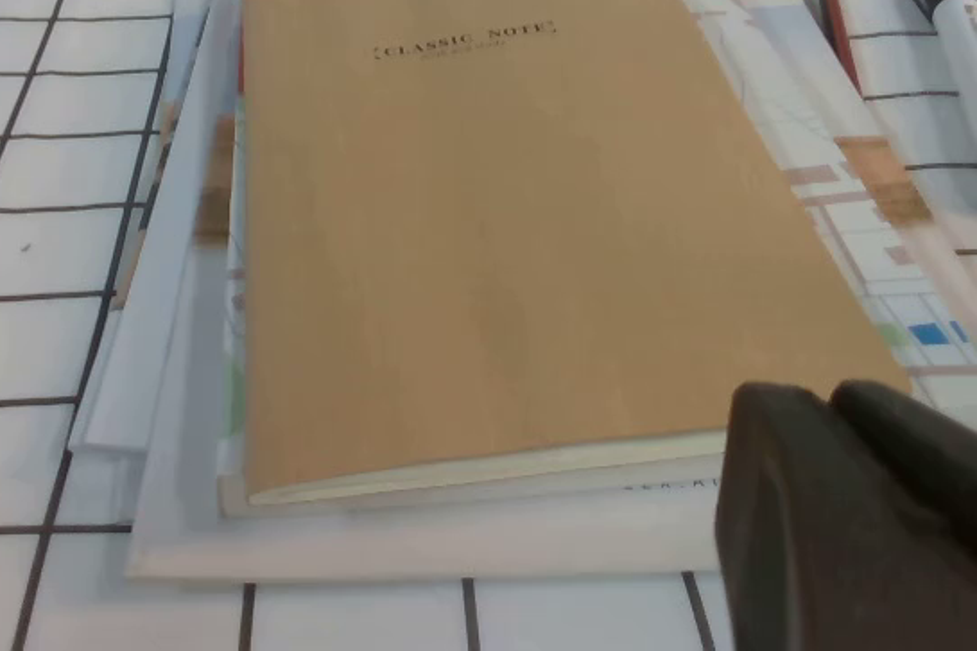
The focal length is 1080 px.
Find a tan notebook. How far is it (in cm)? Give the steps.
Pixel: (531, 203)
Edge pixels: (246, 225), (803, 205)
Apparent size = sqrt((803 - 246)^2 + (225 - 205)^2) = 557 px
Physical size ≈ 14.2 cm
Depth = focal length * physical size / apparent size = 1080 * 14.2 / 557 = 27.5 cm
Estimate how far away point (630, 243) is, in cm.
26.7
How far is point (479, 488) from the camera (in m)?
0.23
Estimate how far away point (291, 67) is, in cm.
33.8
